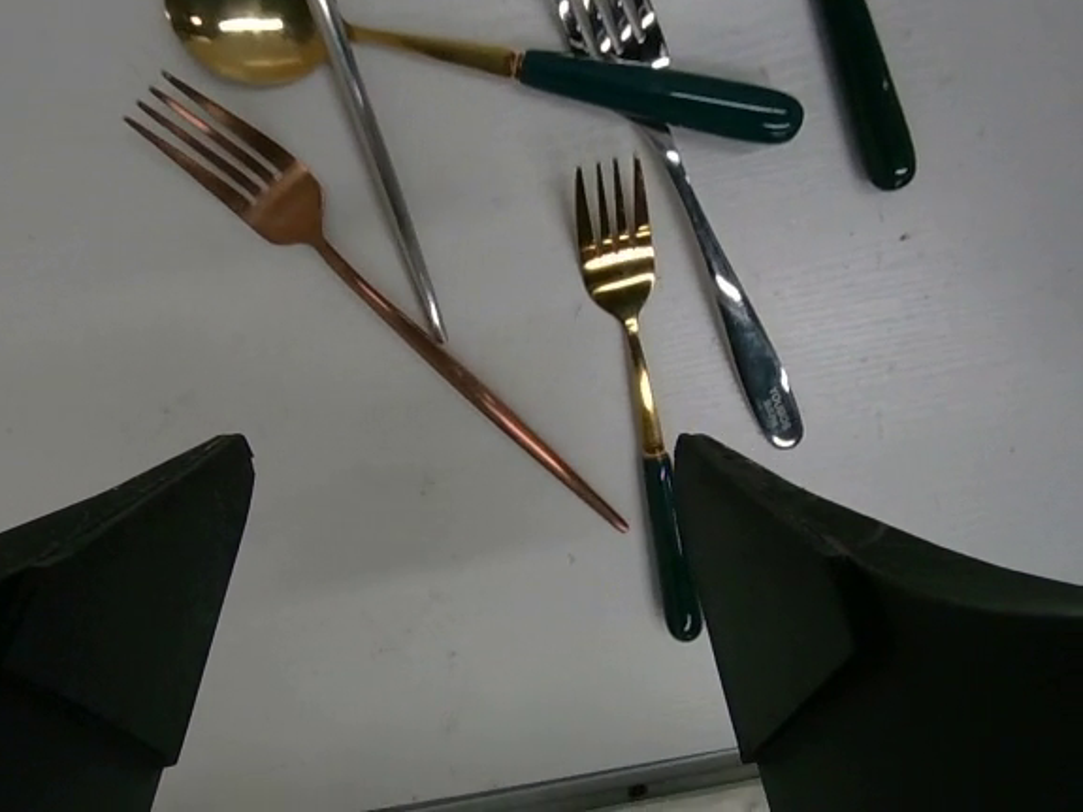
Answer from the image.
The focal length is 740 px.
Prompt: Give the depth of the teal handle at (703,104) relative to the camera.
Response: About 21.2 cm

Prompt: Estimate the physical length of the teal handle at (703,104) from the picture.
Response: About 8.3 cm

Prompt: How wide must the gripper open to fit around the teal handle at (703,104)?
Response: About 1.5 cm

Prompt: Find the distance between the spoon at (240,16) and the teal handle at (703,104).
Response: About 13.3 cm

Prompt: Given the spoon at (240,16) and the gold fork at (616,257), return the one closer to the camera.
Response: The spoon

